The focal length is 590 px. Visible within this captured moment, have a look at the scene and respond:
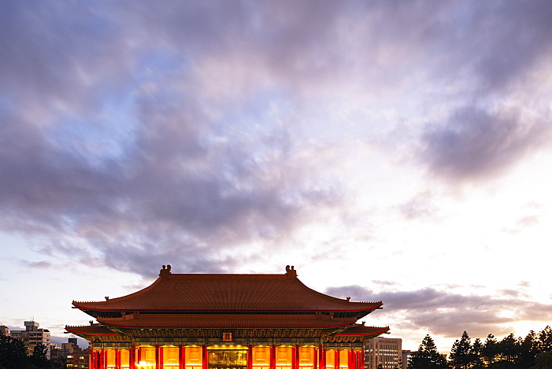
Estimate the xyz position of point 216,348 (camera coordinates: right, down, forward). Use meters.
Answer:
(-7.18, 20.16, 71.25)

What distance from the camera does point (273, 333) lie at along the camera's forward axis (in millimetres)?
71510

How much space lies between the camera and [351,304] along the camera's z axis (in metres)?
77.3

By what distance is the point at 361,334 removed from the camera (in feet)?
240

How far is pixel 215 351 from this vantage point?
71595mm

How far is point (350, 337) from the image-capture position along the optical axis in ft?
241

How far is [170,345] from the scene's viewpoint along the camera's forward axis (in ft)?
232

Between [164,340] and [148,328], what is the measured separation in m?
2.98

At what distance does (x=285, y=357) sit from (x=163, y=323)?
1609 cm

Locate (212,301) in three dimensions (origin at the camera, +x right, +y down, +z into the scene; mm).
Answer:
(-8368, 15535, 77009)

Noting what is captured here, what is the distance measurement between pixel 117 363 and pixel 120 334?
12.3 feet

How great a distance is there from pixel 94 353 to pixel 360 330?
33326mm

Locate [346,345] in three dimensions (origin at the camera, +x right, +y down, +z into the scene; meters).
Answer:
(8.77, 20.13, 73.96)

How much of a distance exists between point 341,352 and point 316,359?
358cm

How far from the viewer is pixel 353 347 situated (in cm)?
7419

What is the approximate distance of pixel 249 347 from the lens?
7117 centimetres

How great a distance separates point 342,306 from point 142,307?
83.5 ft

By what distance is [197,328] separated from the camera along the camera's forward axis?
69835 millimetres
